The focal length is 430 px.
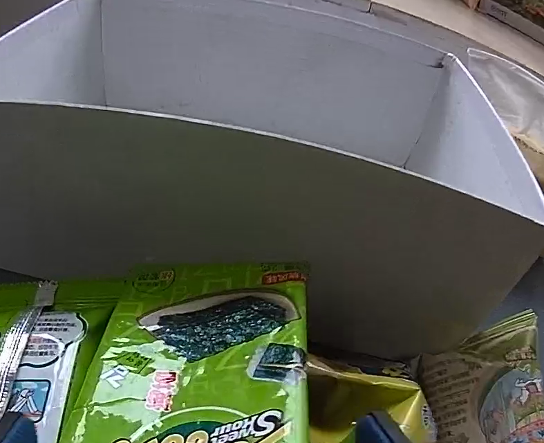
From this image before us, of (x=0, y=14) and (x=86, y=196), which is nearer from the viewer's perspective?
(x=86, y=196)

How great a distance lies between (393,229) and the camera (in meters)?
0.166

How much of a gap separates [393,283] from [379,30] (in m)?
0.212

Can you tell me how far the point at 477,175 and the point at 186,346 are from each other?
204mm

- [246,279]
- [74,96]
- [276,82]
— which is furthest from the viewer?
[276,82]

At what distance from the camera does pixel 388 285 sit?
0.188m

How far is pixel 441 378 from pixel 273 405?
0.348 feet

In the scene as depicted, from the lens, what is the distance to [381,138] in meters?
0.358

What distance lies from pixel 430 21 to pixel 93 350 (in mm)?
394

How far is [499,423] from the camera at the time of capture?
0.483 ft

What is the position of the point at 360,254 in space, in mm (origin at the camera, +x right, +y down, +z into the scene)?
(38, 13, 177)

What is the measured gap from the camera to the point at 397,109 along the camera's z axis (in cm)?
33.9

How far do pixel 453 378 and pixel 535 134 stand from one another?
24.4 centimetres

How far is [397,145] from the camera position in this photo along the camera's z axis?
0.360m

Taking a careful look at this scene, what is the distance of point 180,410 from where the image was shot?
10.8 cm

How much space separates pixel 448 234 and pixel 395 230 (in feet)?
0.074

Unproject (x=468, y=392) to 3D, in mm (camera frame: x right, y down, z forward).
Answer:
(90, 69, 164)

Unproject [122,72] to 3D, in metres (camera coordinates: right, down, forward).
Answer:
(-0.122, -0.134, 0.339)

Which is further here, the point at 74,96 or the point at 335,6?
the point at 335,6

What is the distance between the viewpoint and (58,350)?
0.421 feet

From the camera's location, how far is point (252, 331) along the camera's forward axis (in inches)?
5.24

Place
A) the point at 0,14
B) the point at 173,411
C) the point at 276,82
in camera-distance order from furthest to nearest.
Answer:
the point at 0,14 → the point at 276,82 → the point at 173,411

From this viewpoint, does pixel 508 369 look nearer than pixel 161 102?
Yes
